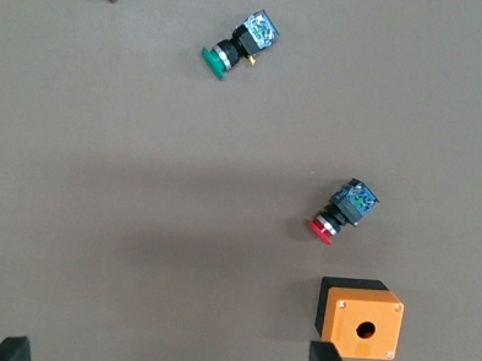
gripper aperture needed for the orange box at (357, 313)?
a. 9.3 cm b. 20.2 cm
a
